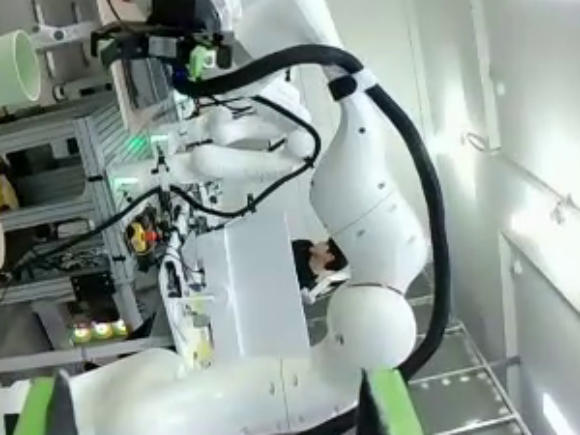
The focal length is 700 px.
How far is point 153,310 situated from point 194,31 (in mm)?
2238

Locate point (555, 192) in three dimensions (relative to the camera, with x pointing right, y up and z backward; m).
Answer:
(1.436, 0.129, -3.610)

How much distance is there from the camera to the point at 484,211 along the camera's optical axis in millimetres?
4986

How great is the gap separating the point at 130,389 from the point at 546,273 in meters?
3.286

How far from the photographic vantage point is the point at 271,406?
89.7 centimetres

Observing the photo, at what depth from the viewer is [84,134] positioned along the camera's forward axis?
249.9 cm

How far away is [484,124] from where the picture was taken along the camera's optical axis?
4766 millimetres

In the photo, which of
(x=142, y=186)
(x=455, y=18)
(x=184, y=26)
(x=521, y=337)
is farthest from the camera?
(x=455, y=18)

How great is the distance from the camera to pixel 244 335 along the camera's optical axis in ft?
9.436

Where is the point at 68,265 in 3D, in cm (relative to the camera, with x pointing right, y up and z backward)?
(-89.7, -20.0, -275.1)

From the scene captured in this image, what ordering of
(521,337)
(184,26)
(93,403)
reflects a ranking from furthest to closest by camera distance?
(521,337)
(93,403)
(184,26)

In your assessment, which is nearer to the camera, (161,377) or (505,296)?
(161,377)

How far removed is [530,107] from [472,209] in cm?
147.2

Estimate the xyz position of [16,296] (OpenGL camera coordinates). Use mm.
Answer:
(-1097, -324, -2666)

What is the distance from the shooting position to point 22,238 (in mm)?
2781

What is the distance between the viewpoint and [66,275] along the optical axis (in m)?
2.712

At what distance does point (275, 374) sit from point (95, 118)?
1.864 metres

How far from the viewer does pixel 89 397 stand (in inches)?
36.43

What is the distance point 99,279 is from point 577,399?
251.9 centimetres

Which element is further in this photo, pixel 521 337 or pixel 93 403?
pixel 521 337

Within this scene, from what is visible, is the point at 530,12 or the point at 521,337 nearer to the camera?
the point at 530,12

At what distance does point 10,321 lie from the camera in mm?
2852

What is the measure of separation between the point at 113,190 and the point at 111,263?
12.02 inches
